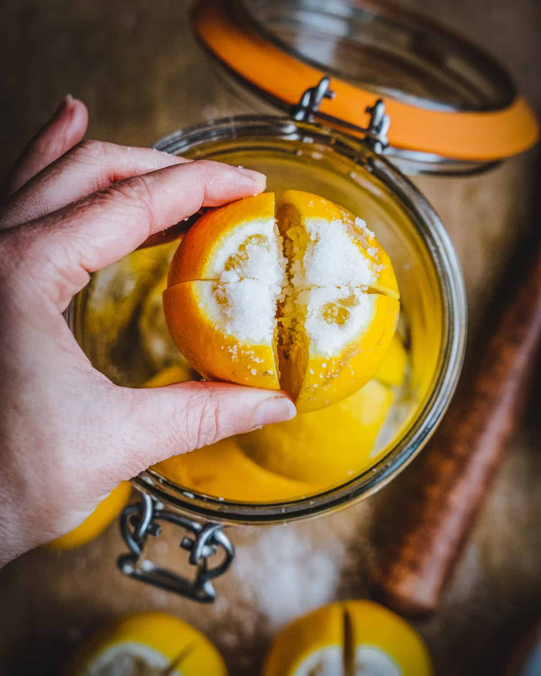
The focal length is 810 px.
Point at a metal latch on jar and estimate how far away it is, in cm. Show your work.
Position in the image: (194, 545)
Edge pixels: (121, 523), (221, 574)
Apparent size = √((221 − 121)² + (574 − 523)²) = 112 px
Actual size ≈ 3.1 cm
Distance from the camera = focal length × actual size / apparent size = 810 × 3.1 / 112 = 22.4 cm
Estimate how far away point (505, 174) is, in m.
0.301
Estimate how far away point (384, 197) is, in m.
0.237
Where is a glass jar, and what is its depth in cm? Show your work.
Position in the image: (396, 234)
Edge pixels: (193, 511), (375, 153)
Apparent size = √((375 − 193)² + (511 − 153)²) = 402 px
Actual size ≈ 11.4 cm
Distance from the camera = focal length × actual size / apparent size = 810 × 11.4 / 402 = 23.0 cm
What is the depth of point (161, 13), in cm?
30.6
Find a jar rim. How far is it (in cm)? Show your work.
Position in the image: (442, 368)
Edge pixels: (320, 513), (358, 142)
Apparent size = √((358 − 320)² + (513 − 142)²) = 373 px
Actual size ≈ 10.3 cm
Distance from the camera = focal length × actual size / apparent size = 810 × 10.3 / 373 = 22.4 cm
